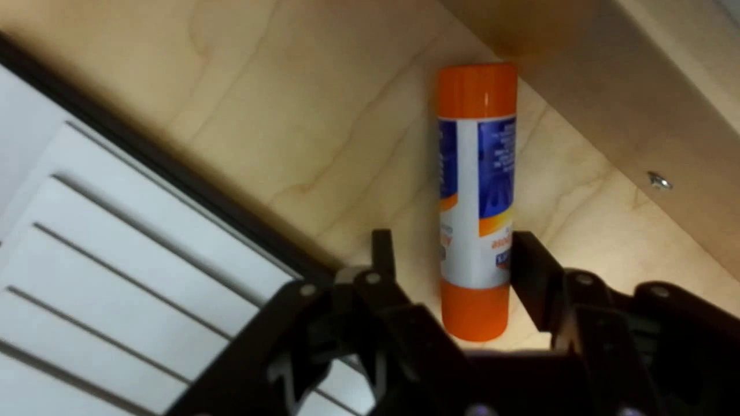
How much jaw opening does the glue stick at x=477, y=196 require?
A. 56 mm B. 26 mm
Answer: B
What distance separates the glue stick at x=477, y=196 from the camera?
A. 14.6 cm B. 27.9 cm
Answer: A
